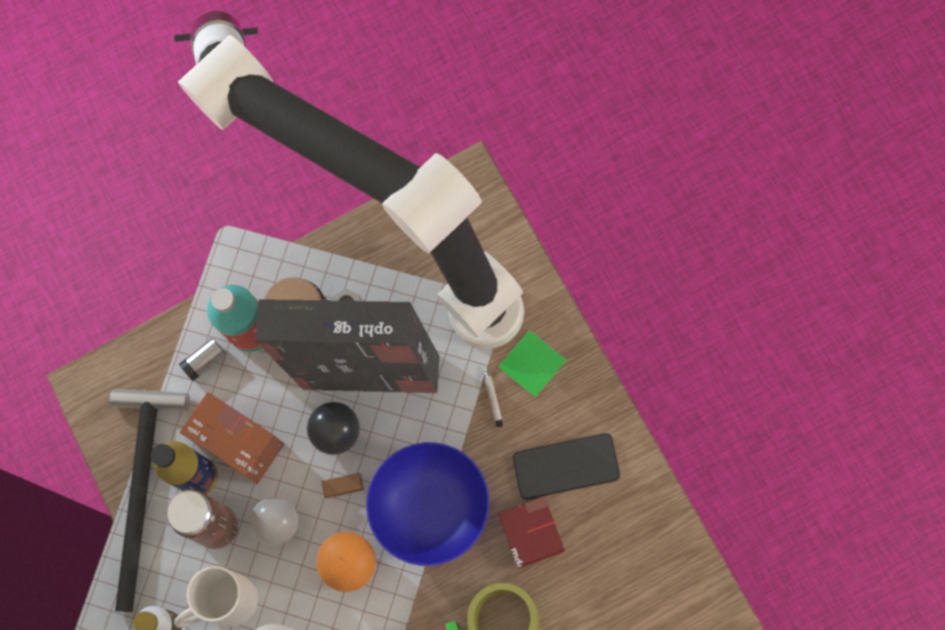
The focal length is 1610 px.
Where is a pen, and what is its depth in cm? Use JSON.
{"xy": [493, 399], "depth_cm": 226.6}
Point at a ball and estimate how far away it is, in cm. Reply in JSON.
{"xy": [333, 428], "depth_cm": 221.4}
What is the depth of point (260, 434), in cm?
222.8
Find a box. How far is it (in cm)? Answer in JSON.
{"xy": [232, 437], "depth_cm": 223.1}
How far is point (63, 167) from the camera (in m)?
3.38
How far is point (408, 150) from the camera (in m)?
3.31
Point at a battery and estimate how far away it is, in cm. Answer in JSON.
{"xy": [202, 359], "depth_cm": 230.4}
